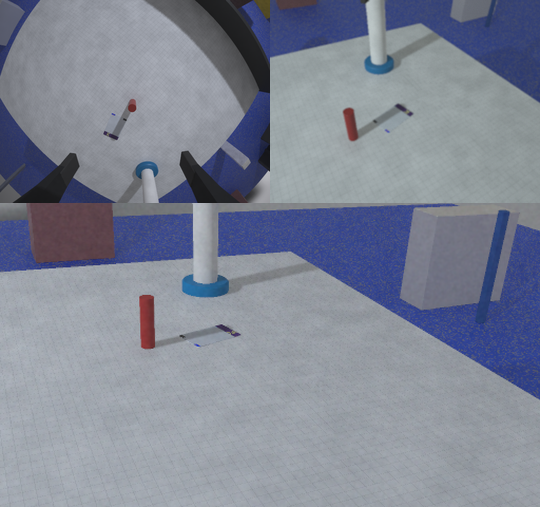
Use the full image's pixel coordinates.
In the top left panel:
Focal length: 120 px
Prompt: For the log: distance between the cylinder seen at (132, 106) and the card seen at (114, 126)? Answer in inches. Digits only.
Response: 5.2

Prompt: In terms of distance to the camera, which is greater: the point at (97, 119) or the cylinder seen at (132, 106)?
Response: point at (97, 119)

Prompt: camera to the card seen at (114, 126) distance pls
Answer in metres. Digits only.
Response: 0.406

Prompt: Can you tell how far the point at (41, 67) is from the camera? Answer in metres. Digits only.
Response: 0.364

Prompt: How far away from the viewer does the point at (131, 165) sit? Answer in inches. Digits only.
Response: 17.2

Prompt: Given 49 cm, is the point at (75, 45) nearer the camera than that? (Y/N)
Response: Y

